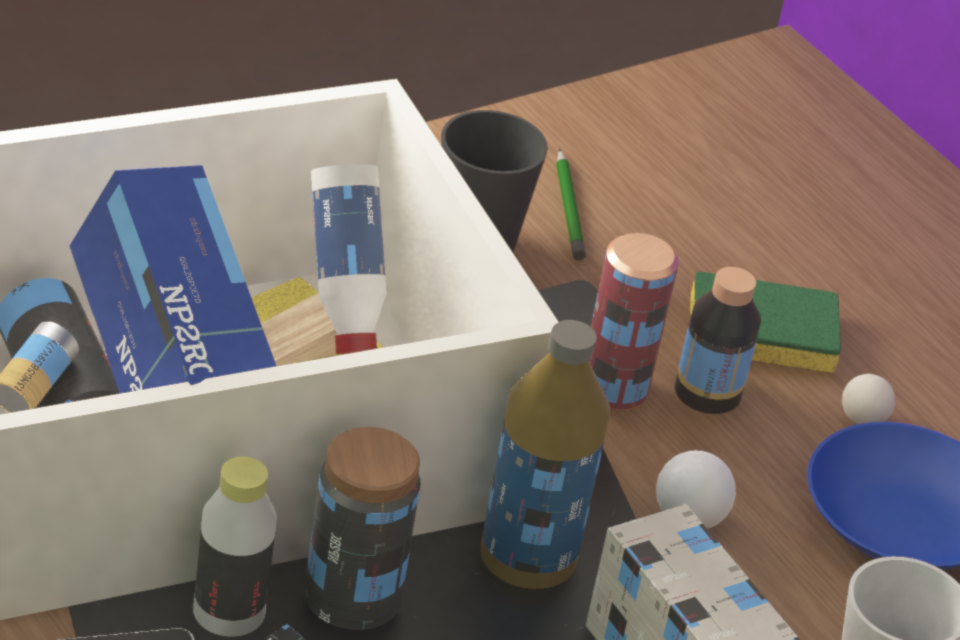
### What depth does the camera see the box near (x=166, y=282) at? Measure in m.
Approx. 1.77 meters

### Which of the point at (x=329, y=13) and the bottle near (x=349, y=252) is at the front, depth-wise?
The bottle near (x=349, y=252)

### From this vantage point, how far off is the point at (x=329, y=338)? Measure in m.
Approx. 1.98 meters

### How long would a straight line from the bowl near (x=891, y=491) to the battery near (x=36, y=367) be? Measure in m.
Approx. 0.63 meters

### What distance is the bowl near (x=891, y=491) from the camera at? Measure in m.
Approx. 2.01 meters

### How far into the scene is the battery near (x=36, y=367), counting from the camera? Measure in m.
Approx. 1.86 meters

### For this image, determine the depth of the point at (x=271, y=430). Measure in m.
Approx. 1.78 meters

